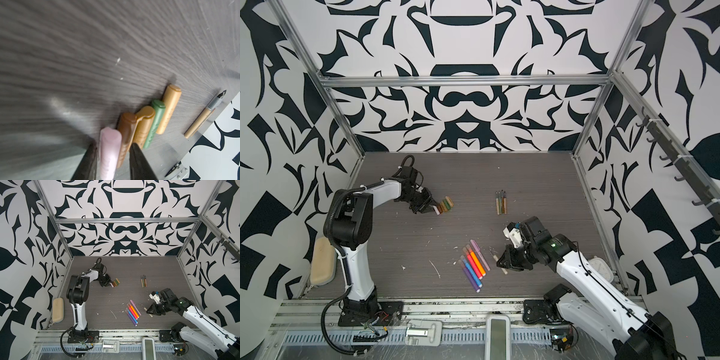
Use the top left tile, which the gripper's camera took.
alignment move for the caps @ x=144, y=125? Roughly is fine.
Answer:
1 inch right, 0 inches up
